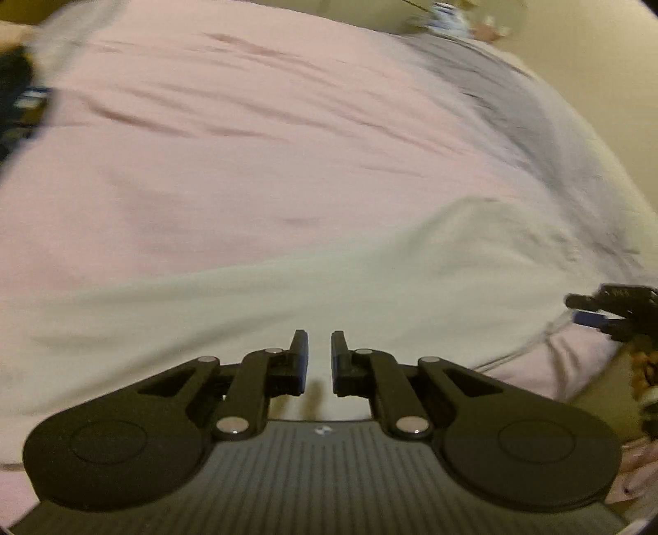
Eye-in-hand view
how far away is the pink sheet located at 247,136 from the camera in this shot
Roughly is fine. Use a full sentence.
The distance from the camera to the pink sheet located at 247,136 is 359 millimetres.
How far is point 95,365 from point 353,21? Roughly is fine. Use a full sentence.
distance from point 95,365 to point 353,21 is roughly 2325 millimetres
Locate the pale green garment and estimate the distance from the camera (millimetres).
247,305, 229 millimetres
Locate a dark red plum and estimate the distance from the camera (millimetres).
I can't answer that: there isn't a dark red plum in the photo.
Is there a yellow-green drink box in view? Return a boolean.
False
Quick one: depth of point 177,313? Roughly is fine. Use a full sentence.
Point 177,313 sits 207 millimetres from the camera.
